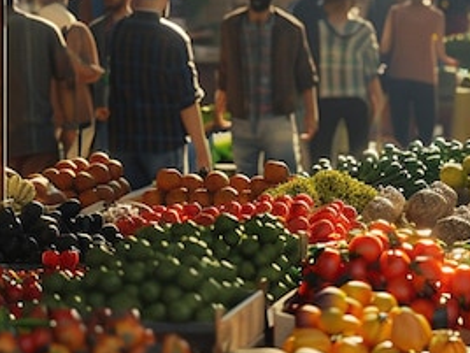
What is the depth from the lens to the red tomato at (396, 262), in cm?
716.4
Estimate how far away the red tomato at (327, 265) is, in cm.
712.9
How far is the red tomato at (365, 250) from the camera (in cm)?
719.5
